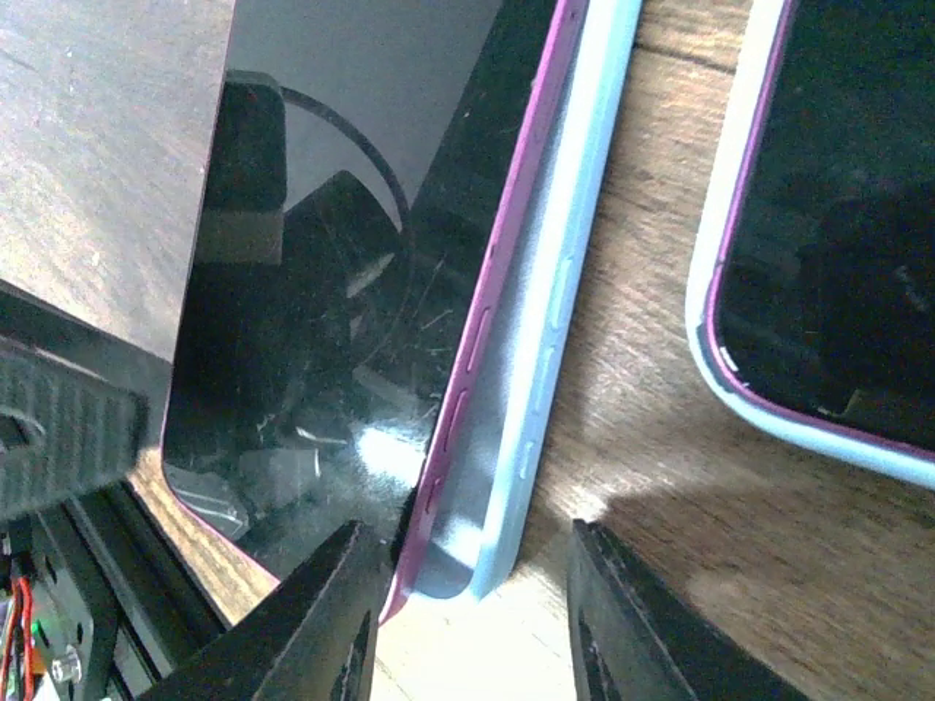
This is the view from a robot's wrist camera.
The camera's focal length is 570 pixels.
How far should I advance the hand so its fingertips are level with the light blue case near x=488, y=488?

It's 0.7 cm.

In end-effector terms, how much left/right and up/down until the tool tip points at the phone near x=348, y=270?

Jog 2.2 cm to the left and 4.2 cm up.

How far should the end effector advance along its axis to be level with the phone near x=348, y=270?

The phone near x=348, y=270 is 2.4 cm ahead.

how much do i slide the jaws over and up or down so they're lined up on the light blue case near x=488, y=488

0.2 cm to the right and 0.9 cm up should do it.

